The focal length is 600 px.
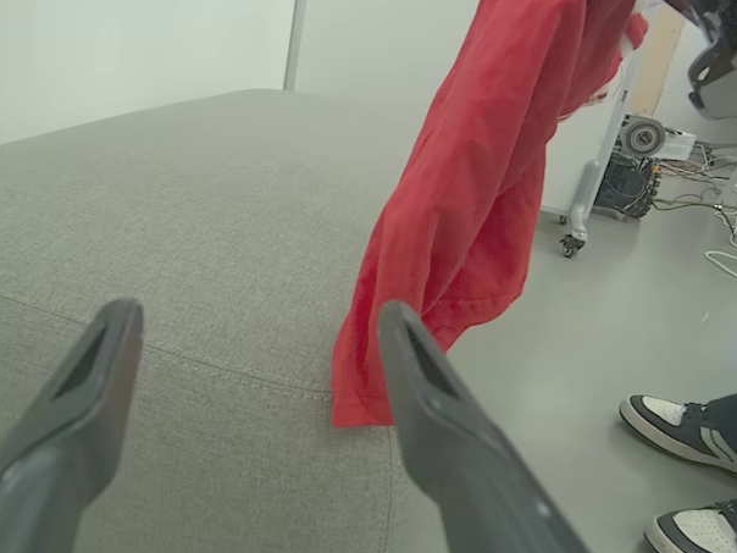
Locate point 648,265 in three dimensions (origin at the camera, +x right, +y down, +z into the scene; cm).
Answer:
(74.5, -2.6, 176.2)

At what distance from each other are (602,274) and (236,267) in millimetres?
1368

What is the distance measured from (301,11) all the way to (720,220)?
1676 millimetres

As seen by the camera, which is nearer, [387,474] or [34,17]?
[387,474]

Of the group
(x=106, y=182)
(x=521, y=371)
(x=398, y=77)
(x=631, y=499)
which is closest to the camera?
(x=106, y=182)

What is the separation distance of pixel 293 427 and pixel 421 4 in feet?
4.961

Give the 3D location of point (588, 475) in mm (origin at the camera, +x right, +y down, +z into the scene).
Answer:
(304, 280, 884)

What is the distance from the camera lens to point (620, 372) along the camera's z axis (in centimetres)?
117.2

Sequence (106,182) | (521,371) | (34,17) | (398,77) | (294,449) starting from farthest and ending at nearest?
(398,77) → (521,371) → (34,17) → (106,182) → (294,449)

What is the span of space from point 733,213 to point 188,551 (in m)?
2.587

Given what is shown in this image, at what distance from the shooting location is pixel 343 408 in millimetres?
347

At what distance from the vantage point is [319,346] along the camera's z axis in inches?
15.28

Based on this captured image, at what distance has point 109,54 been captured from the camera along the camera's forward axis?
857mm

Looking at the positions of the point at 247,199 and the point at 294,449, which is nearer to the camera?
the point at 294,449

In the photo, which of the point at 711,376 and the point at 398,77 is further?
the point at 398,77

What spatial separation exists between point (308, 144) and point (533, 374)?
60.1 centimetres

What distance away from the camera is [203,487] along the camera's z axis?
355mm

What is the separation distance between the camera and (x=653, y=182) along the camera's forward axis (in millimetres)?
2103

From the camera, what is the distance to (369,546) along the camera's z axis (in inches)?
14.87

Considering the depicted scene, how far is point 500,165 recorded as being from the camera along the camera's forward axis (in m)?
0.276

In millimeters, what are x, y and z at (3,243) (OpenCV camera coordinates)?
(-267, -25, 395)

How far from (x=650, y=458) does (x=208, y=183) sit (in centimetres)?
78.8

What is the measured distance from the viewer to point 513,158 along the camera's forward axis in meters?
0.286
